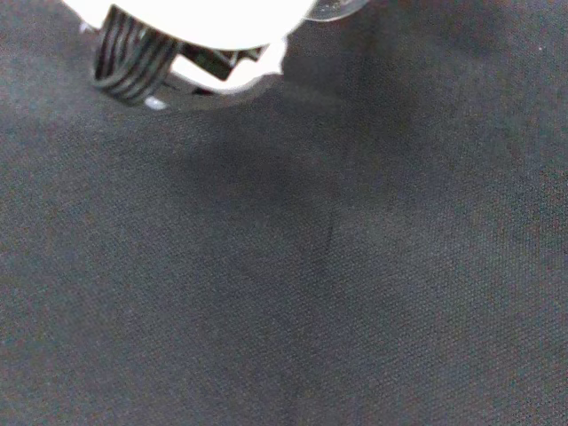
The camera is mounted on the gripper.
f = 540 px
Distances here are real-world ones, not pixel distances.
From the spot at <314, 391> to the spot at <546, 137> it is 8.8cm.
From the spot at <29, 40> to the spot at <484, 26> it is 12.8cm.
From the spot at <548, 346> to the spot at <193, 317> it is 7.9cm.
Depth comparison of the spot at <548, 346> and the spot at <29, 40>: the farther is the spot at <29, 40>.
The spot at <546, 137> is at a depth of 14.2cm.
The spot at <484, 26> lies at roughly 15.6cm from the camera.
